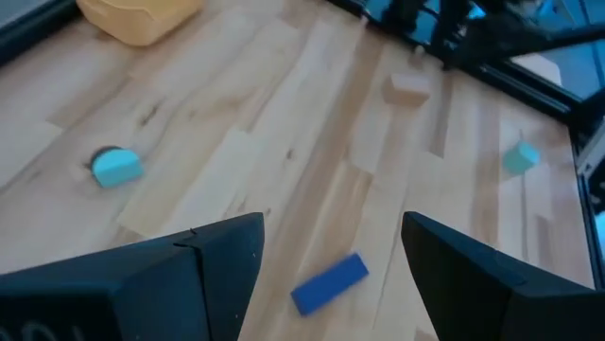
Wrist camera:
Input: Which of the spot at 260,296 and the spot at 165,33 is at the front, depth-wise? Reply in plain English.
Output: The spot at 260,296 is in front.
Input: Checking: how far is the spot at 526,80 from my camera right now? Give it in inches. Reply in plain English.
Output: Roughly 21.4 inches.
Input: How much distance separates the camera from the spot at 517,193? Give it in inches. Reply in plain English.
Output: I'd say 16.9 inches.
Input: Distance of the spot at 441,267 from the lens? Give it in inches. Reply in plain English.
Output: 3.2 inches from the camera.
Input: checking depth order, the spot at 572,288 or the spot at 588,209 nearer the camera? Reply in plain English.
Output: The spot at 572,288 is closer.
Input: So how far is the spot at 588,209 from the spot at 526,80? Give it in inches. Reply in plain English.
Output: About 9.4 inches apart.
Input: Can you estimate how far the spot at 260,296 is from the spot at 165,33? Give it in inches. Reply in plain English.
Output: Just about 13.3 inches.
